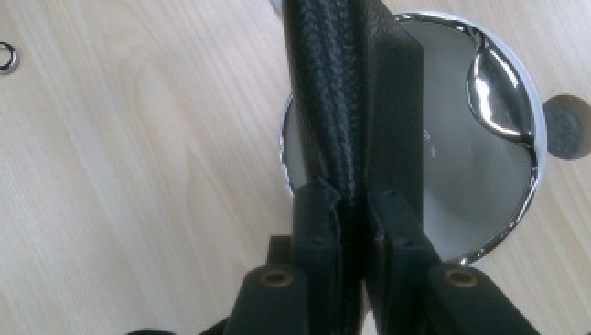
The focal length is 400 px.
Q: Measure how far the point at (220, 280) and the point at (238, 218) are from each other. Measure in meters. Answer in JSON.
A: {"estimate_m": 0.043}
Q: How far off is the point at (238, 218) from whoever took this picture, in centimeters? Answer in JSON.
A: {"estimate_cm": 27.1}
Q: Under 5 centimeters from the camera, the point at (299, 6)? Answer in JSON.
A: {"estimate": false}
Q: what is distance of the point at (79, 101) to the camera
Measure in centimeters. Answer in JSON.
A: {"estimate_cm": 28.0}
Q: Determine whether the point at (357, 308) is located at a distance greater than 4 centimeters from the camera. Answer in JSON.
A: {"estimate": true}
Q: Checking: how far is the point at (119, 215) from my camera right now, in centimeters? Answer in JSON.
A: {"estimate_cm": 27.0}
